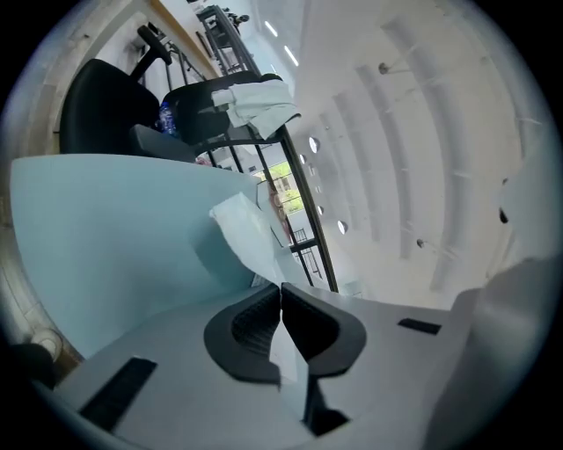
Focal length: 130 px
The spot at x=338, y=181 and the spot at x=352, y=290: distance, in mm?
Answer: 4661 millimetres
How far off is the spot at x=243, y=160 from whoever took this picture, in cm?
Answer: 580.5 centimetres
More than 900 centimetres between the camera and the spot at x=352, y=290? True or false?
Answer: false
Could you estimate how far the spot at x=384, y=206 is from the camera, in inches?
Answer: 138.4 inches
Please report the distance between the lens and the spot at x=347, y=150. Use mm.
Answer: 4157 millimetres
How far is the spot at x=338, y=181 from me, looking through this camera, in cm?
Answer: 556.0 centimetres
